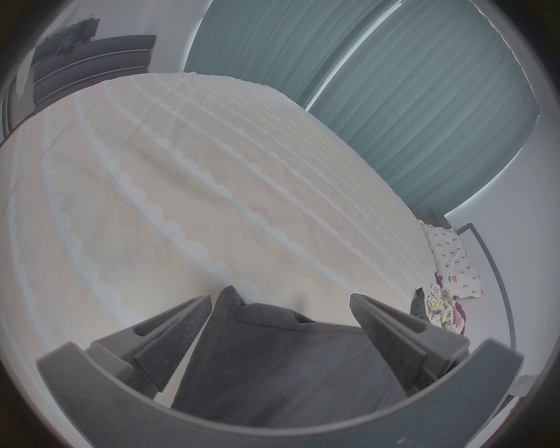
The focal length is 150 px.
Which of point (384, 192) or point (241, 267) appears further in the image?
point (384, 192)

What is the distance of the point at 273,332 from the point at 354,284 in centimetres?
15.3

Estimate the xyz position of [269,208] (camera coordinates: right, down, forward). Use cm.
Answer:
(-1.4, -2.0, 19.8)

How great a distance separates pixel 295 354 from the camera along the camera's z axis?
0.348ft

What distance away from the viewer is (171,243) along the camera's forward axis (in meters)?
0.114

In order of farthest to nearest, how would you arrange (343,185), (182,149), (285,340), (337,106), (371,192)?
(337,106), (371,192), (343,185), (182,149), (285,340)

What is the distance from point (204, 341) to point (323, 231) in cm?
20.5

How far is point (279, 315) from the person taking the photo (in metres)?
0.120

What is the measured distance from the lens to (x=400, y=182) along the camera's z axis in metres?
1.197

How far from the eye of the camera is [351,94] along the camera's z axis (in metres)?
0.905

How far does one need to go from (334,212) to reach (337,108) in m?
1.248

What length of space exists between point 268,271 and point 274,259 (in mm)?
16

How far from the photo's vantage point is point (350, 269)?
0.712 feet

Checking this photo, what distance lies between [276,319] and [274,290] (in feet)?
0.100

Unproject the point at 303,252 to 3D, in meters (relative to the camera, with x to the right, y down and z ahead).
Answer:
(0.030, 0.036, 0.188)

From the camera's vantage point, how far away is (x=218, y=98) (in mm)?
321

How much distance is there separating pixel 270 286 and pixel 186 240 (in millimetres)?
90

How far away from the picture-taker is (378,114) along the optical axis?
3.021 feet

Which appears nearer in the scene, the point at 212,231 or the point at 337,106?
the point at 212,231

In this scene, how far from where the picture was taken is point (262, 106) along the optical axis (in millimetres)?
447

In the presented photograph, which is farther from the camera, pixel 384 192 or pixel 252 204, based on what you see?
pixel 384 192

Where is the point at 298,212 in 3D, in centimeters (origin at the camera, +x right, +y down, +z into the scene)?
(2.7, -1.7, 22.3)

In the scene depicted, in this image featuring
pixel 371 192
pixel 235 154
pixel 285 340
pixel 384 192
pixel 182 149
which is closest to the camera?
pixel 285 340
